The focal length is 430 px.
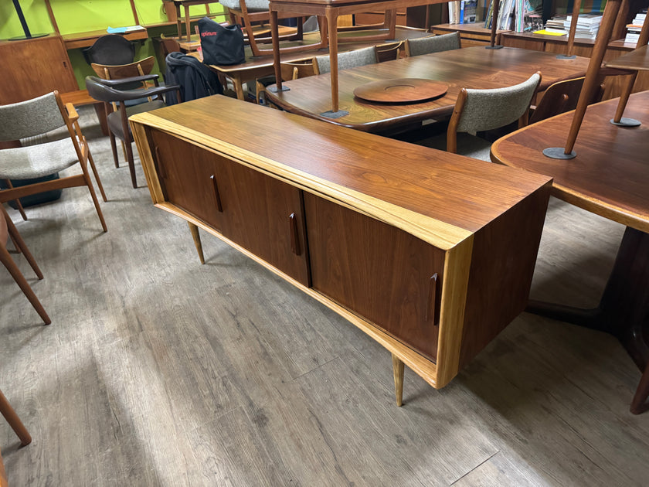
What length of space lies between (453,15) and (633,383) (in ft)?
13.1

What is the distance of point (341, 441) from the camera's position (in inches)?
50.5

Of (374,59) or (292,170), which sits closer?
(292,170)

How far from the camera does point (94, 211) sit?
2760 millimetres

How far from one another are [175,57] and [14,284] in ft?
5.67

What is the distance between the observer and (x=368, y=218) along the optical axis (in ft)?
3.44

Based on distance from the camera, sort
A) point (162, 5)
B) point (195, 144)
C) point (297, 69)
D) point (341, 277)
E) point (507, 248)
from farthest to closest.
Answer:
point (162, 5), point (297, 69), point (195, 144), point (341, 277), point (507, 248)

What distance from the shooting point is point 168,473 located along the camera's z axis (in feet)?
4.04

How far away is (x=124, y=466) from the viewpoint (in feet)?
4.13

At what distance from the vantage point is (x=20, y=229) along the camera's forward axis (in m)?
2.58

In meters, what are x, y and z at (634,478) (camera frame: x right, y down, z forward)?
(0.80, 0.61, 1.12)

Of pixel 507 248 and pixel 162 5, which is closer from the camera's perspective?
pixel 507 248

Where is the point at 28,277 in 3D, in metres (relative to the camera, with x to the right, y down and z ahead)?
(-1.47, 0.17, 2.15)

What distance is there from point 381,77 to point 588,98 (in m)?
1.33

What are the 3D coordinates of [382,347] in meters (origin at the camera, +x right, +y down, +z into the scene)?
(0.21, 0.38, 1.60)

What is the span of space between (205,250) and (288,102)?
2.89ft

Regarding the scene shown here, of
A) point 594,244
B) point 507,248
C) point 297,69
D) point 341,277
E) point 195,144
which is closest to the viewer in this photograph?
point 507,248

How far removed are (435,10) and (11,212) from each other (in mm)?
4374

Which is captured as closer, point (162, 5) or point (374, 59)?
point (374, 59)

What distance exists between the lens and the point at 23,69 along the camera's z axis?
4.48 metres

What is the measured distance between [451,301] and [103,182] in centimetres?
295

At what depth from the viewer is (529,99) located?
1.71 metres

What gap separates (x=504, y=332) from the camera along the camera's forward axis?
1.61 metres
